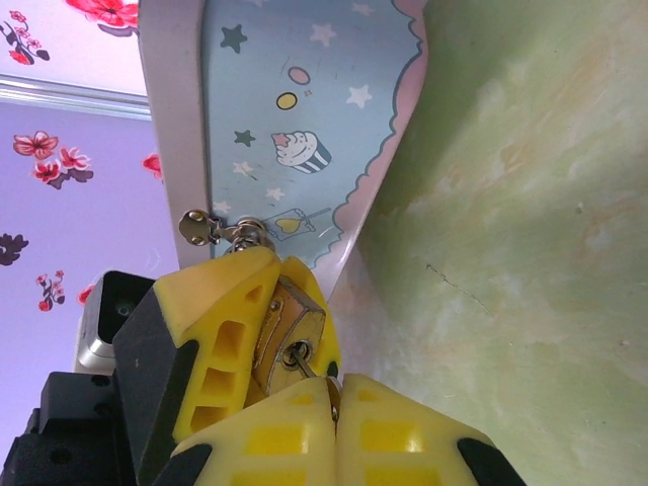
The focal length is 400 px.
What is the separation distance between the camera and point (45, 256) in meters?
0.665

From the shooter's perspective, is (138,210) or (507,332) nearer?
(507,332)

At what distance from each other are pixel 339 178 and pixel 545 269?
69 mm

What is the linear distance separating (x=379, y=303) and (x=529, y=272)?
0.103 metres

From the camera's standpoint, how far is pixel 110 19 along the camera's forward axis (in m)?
0.605

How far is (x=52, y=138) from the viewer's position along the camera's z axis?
2.385 feet

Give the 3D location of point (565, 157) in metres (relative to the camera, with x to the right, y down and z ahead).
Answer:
(0.067, -0.024, 0.109)

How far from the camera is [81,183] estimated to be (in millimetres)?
720

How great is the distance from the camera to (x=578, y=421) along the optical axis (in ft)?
0.335

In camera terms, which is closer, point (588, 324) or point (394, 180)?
point (588, 324)

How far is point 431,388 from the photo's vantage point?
0.165m

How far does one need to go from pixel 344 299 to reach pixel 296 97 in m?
0.173

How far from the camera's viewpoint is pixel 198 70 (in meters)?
0.101

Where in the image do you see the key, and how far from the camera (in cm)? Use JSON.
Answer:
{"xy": [306, 368], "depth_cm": 11.9}

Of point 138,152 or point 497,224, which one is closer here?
point 497,224

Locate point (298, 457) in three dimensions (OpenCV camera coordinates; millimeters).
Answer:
(-4, 33, 60)

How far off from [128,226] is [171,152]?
0.677 meters

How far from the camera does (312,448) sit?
0.063 metres
